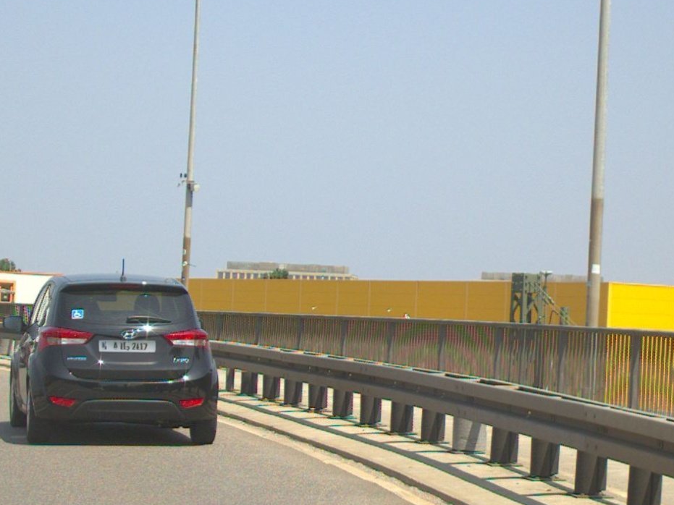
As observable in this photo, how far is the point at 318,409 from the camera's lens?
26.3m

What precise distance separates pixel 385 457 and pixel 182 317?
3.00 metres

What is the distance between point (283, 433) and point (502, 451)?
4.18 m

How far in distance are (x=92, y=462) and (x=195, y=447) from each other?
6.72ft

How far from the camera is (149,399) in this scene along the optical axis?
72.6 ft

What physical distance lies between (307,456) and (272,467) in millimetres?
1134

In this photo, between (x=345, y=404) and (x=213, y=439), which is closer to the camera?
(x=213, y=439)

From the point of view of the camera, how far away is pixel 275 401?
2784cm

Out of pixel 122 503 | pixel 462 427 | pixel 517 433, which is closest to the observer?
pixel 122 503

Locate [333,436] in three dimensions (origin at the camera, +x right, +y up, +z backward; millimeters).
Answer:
(-34, -1695, -22932)

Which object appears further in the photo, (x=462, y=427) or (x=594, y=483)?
(x=462, y=427)

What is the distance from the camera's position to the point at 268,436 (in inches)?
908

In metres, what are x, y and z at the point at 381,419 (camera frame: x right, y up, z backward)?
(0.44, -1.63, -24.27)

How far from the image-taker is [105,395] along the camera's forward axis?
72.4 ft

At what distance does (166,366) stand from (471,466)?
4.47 metres

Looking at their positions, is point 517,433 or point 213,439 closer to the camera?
point 517,433

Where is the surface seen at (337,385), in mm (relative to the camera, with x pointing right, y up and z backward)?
(2, -1433, -26936)

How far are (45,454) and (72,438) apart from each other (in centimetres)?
178

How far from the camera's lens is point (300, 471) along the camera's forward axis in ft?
63.5

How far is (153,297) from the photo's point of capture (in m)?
22.4

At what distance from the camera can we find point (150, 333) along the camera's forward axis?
72.8ft

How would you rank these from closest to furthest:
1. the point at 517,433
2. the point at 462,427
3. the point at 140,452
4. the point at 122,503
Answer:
1. the point at 122,503
2. the point at 517,433
3. the point at 140,452
4. the point at 462,427

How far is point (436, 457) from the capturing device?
766 inches
